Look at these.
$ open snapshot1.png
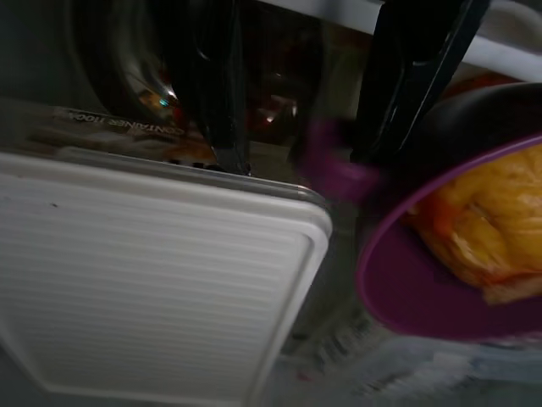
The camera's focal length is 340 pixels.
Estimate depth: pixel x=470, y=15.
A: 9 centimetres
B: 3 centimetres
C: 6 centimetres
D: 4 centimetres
C: 6 centimetres
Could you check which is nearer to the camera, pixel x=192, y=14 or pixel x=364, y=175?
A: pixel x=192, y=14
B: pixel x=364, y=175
A: pixel x=192, y=14
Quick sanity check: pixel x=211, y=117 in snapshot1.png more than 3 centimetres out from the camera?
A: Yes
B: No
A: Yes
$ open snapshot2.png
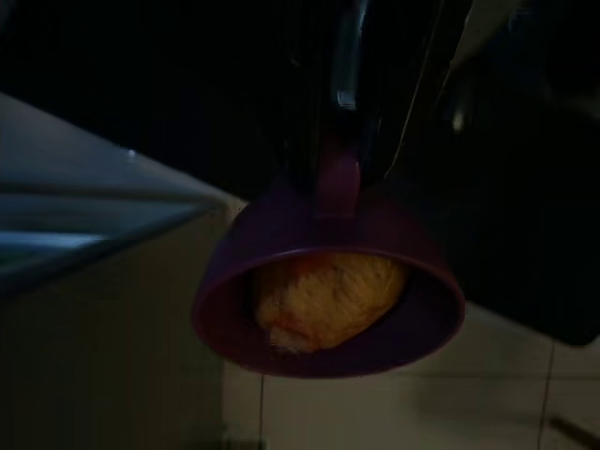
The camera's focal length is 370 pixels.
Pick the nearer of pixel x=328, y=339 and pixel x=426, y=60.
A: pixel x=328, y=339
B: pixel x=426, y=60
B: pixel x=426, y=60
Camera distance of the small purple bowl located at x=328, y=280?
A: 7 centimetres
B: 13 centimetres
B: 13 centimetres
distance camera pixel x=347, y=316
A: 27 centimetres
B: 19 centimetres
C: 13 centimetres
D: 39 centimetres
C: 13 centimetres
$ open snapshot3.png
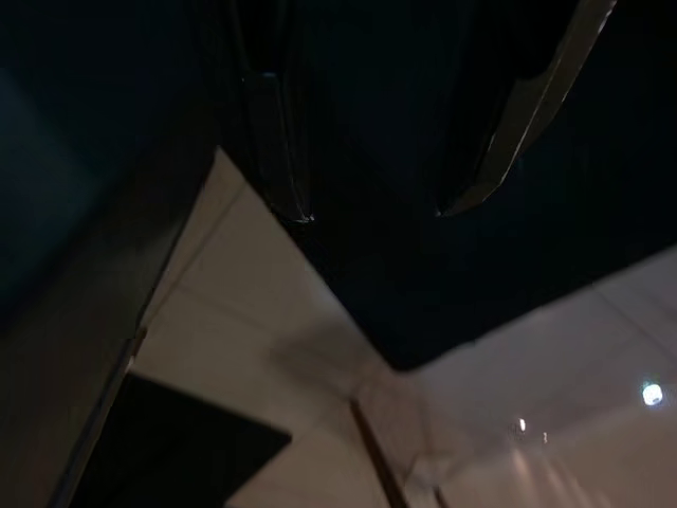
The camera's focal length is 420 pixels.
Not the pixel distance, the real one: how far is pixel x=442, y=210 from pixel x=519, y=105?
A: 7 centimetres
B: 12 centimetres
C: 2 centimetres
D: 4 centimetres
D: 4 centimetres
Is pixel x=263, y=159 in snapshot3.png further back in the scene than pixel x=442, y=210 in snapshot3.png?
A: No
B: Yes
A: No
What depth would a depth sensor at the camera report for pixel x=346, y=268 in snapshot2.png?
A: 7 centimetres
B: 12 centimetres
B: 12 centimetres
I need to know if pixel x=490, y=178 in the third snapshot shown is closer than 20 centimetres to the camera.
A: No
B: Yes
B: Yes
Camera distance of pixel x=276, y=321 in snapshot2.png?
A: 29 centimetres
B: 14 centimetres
B: 14 centimetres
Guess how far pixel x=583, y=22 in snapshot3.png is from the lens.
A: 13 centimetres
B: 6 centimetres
B: 6 centimetres
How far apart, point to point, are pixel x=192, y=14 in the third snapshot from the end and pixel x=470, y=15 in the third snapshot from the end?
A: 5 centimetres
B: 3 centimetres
A: 5 centimetres
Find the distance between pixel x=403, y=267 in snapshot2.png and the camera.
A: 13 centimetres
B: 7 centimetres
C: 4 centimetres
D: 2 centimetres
A: 13 centimetres
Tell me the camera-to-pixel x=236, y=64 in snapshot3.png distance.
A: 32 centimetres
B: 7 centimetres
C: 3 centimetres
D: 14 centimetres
B: 7 centimetres
